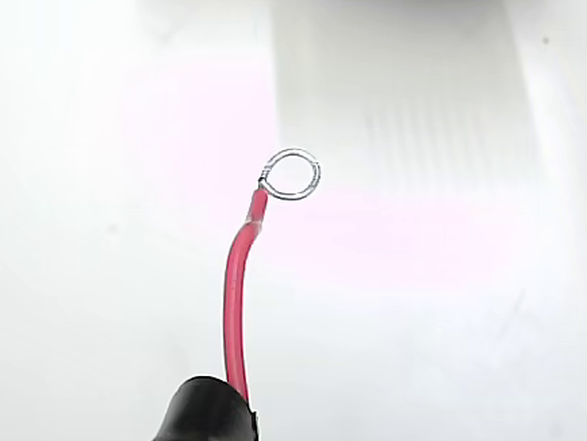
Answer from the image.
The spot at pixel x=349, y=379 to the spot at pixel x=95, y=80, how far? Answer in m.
0.145 metres
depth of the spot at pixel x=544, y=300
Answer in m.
0.287 metres
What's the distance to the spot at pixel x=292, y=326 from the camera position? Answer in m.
0.288 metres
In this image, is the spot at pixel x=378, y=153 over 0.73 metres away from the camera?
No
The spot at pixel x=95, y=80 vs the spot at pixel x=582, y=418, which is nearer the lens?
The spot at pixel x=582, y=418
